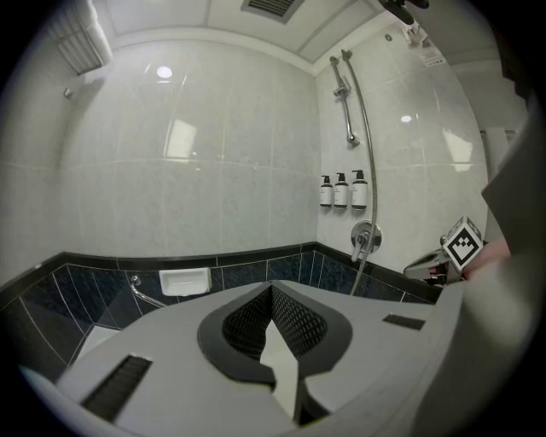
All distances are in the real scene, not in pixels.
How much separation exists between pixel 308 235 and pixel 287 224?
0.18 m

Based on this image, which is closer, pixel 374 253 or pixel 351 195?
pixel 374 253

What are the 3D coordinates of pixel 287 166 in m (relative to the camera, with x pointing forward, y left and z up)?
(0.635, -0.086, 0.259)

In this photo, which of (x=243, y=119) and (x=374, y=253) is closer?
(x=374, y=253)

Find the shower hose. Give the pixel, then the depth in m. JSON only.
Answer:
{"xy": [369, 154], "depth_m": 0.446}

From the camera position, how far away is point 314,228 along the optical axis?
0.77 meters

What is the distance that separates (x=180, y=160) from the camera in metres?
0.43

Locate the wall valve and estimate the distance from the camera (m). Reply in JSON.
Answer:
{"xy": [366, 236], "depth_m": 0.465}

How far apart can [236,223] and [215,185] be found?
185 mm

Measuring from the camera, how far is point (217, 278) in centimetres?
55.1

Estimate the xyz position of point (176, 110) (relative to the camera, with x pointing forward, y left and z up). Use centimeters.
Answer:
(38.1, 39.9, 44.9)

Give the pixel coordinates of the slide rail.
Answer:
(341,93)

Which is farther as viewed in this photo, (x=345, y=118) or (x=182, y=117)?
(x=345, y=118)

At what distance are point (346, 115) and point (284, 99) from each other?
13.84 inches

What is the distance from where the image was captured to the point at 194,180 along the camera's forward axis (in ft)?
1.53

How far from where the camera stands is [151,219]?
0.41 meters

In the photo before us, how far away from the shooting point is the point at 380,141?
15.85 inches

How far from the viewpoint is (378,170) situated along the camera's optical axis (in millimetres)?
433

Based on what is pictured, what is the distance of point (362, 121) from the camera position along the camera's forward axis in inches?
17.93

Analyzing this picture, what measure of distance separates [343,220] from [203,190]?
26.30 inches
